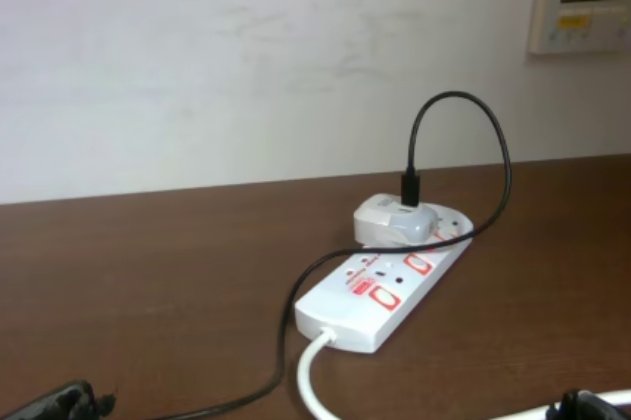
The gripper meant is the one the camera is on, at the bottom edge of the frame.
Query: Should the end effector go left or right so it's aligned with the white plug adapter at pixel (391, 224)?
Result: right
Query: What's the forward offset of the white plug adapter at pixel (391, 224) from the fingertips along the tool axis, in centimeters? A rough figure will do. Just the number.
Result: 29
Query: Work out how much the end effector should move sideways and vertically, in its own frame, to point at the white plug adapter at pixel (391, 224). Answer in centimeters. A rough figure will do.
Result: 5 right and 9 down
